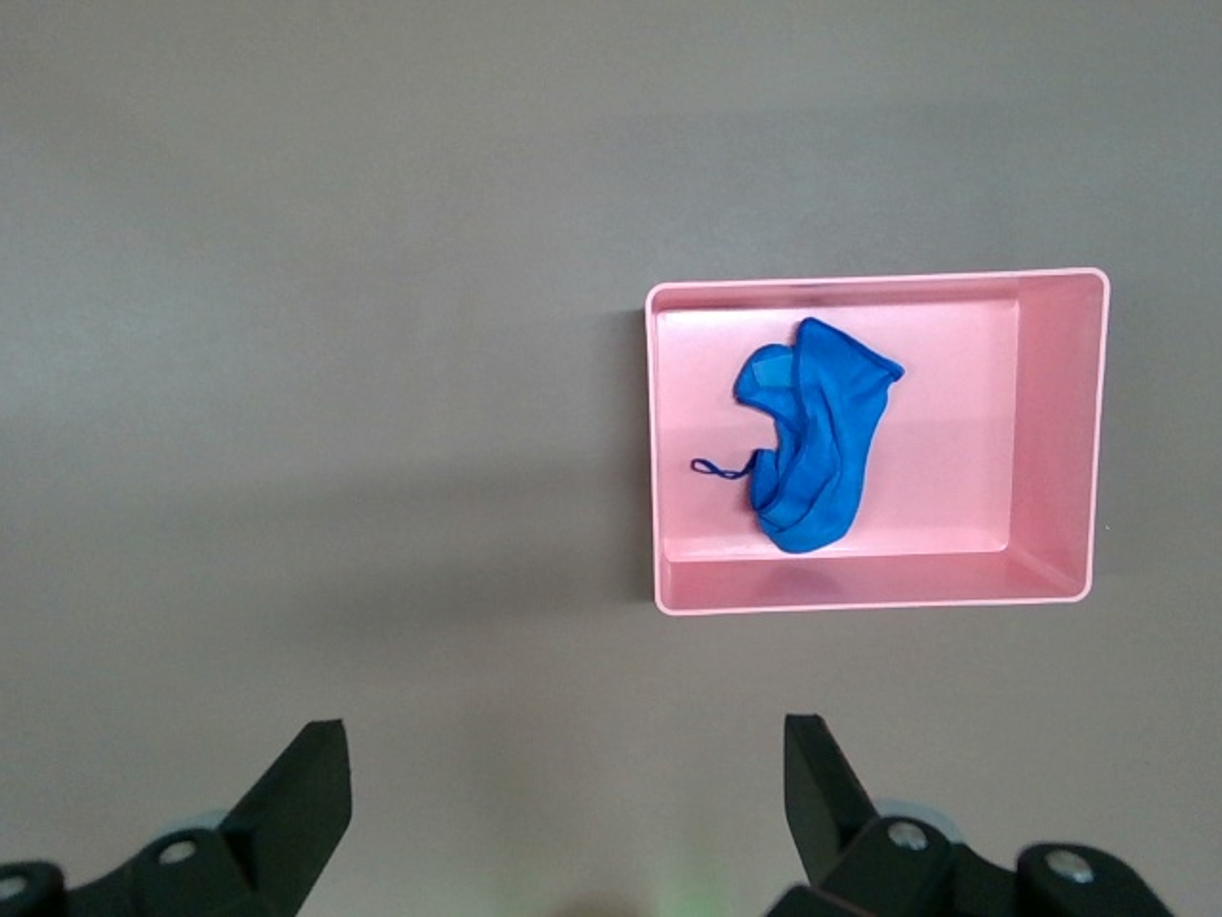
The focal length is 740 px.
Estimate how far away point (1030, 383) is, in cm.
59.8
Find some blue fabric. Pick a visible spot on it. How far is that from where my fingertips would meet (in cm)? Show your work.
Where the fingertips would meet: pixel (566, 730), depth ≈ 16.4 cm
Blue fabric: pixel (821, 386), depth ≈ 59.6 cm
Ahead = object depth - fingertip depth = 59.6 - 16.4 = 43.2 cm
Right of the fingertips ≈ 17.7 cm
Down from the fingertips ≈ -12.0 cm
Straight-line distance = √(ahead² + right² + down²) = √(43.2² + 17.7² + (-12.0)²) = 48.2 cm
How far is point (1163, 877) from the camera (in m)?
0.684
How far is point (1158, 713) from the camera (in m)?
0.659
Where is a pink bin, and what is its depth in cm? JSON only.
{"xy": [978, 505], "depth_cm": 63.4}
